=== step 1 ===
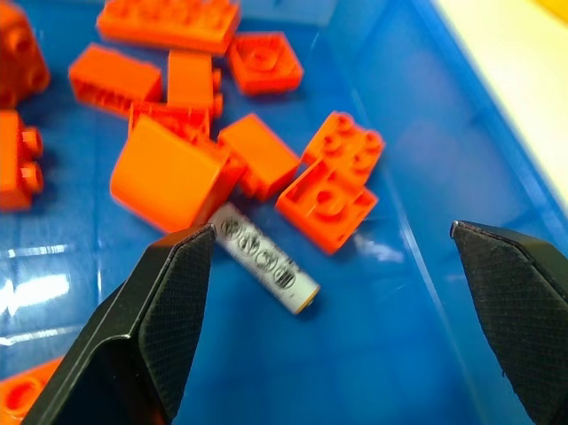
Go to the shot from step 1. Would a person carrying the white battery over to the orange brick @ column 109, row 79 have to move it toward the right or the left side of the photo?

Left

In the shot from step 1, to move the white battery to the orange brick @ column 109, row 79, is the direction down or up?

Up

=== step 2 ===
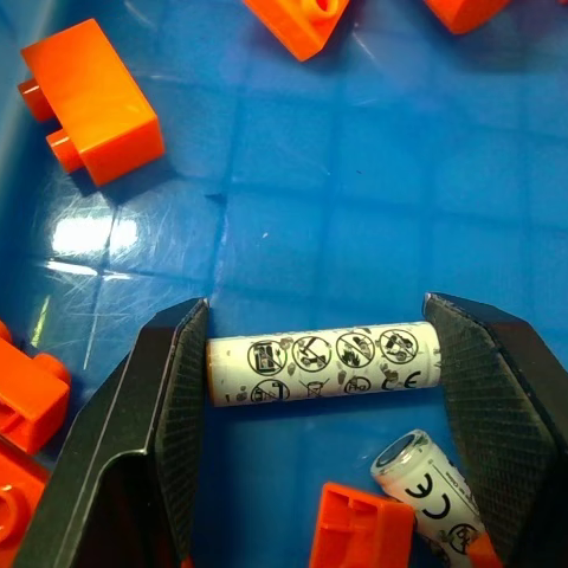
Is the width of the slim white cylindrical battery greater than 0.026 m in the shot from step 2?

Nope

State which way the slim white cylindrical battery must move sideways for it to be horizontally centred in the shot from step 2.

Left

